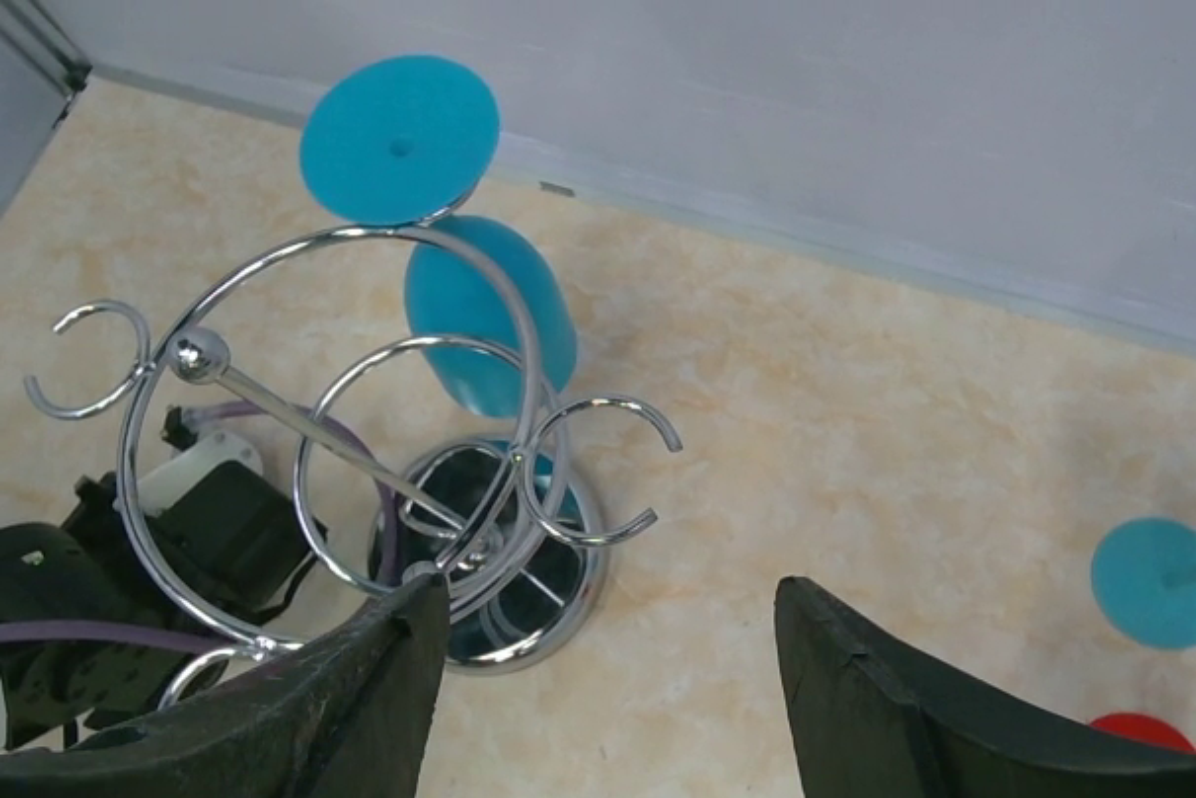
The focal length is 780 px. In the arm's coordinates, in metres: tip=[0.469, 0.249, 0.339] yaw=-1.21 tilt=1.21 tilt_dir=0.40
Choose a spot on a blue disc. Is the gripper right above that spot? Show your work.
Blue disc: pixel (401, 137)
Where the gripper would land: (670, 697)
Error right in the picture ≈ -0.087 m
Error up in the picture ≈ 0.180 m
Picture right, in the arm's axes = (cos(yaw), sin(yaw)) = (cos(-1.21), sin(-1.21)) = (0.353, -0.936)
Picture up, in the arm's axes = (-sin(yaw), cos(yaw)) = (0.936, 0.353)
Move = error right × picture right + error up × picture up = -0.087 × (0.353, -0.936) + 0.180 × (0.936, 0.353) = (0.138, 0.145) m
Goal = tip + move = (0.469, 0.249) + (0.138, 0.145) = (0.607, 0.394) m
Length of the move = √(0.138² + 0.145²) = 0.200 m
Lined up (within 0.02 m)? 0.200 ≥ 0.02, so no
